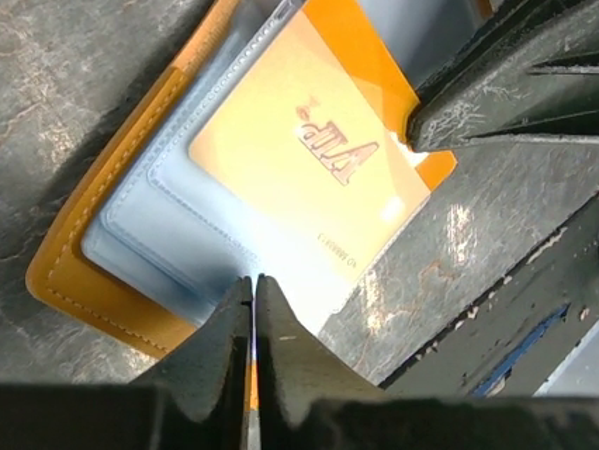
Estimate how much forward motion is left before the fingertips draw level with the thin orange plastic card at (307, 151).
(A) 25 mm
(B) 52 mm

(A) 25 mm

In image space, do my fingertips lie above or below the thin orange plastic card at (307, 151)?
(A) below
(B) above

(A) below

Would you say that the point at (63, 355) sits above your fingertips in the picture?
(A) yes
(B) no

(B) no

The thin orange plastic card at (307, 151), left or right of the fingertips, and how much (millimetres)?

Right by 15 mm.

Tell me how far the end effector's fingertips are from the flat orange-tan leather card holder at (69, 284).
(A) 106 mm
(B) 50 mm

(B) 50 mm

